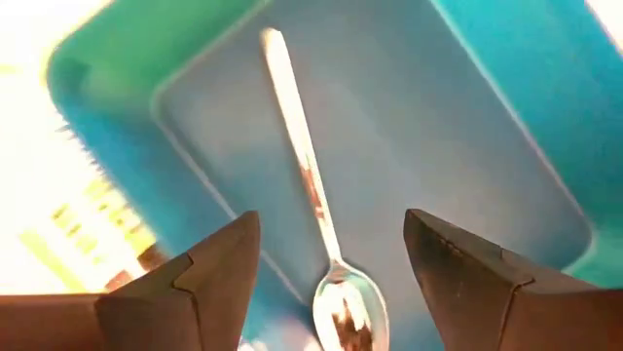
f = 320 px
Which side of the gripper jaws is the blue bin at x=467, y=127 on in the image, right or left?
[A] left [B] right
[B] right
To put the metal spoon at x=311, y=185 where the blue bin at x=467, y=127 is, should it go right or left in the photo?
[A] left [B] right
[B] right
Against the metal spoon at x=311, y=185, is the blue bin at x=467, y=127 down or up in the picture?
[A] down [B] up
[B] up
